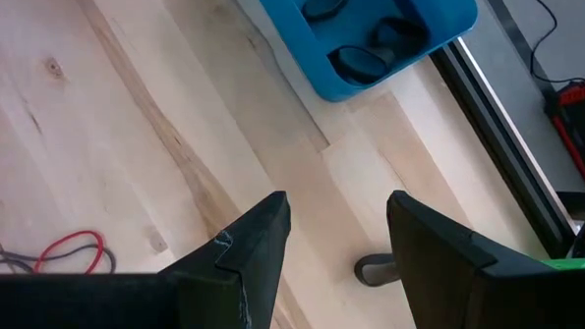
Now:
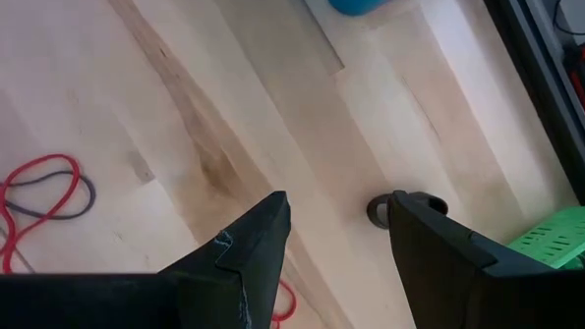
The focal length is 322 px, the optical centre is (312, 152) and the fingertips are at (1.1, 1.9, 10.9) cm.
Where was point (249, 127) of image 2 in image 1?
[248, 200]
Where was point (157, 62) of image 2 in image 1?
[173, 149]
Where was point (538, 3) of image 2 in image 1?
[489, 85]
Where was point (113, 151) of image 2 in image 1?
[132, 225]
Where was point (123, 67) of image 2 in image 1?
[144, 154]
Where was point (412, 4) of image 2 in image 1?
[385, 89]
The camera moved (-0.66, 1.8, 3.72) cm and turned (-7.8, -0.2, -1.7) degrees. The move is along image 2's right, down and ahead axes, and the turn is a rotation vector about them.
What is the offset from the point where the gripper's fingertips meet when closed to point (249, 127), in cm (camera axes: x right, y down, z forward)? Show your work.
Same point in image 1: (248, 200)
Lens distortion: small
Without the rotation = (248, 200) rotated by (7.8, 0.2, 1.7) degrees = (249, 154)
Disparity in y = 154 - 127 = 27 px
Pixels from centre = 154 - 152 = 2 px
Depth = (focal length * move down - pixels from centre * move ahead) / disparity = (322 * 1.8 - 2 * 3.72) / 27 = (579.6 - 7.44) / 27 = 572.16 / 27 = 21.2 cm
Right of the camera = (x - centre x) * depth / focal length = (249 - 312) * 21.2 / 322 = -4.1 cm
Down from the camera = (y - centre y) * depth / focal length = (127 - 152) * 21.2 / 322 = -1.6 cm
From the fingertips = (right, down, depth) - fingertips = (-4.1, -1.6, 21.2) - (1.1, 1.9, 10.9) = (-5.2, -3.5, 10.3) cm
Between the fingers? no
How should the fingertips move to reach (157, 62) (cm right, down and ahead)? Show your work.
Same point in image 1: (173, 149)
Lens distortion: small
Without the rotation = (173, 149) rotated by (7.8, 0.2, 1.7) degrees = (174, 101)
Disparity in y = 101 - 62 = 39 px
Pixels from centre = 101 - 152 = -51 px
Depth = (focal length * move down - pixels from centre * move ahead) / disparity = (322 * 1.8 - (-51) * 3.72) / 39 = (579.6 - (-189.72)) / 39 = 769.32 / 39 = 19.7 cm
Right of the camera ~ -9.6 cm
Down from the camera ~ -5.6 cm
From the fingertips = (right, down, depth) - fingertips = (-9.6, -5.6, 19.7) - (1.1, 1.9, 10.9) = (-10.7, -7.5, 8.8) cm
Between the fingers? no
